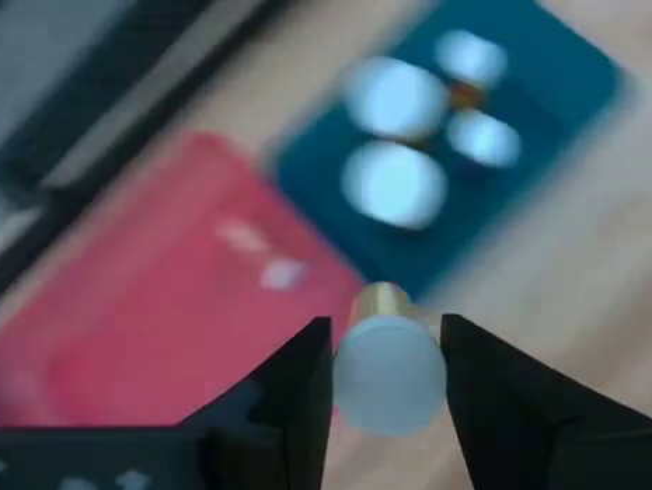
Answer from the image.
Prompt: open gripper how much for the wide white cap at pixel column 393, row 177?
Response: 4.4 cm

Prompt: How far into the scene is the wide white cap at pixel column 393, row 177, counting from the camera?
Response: 26.0 cm

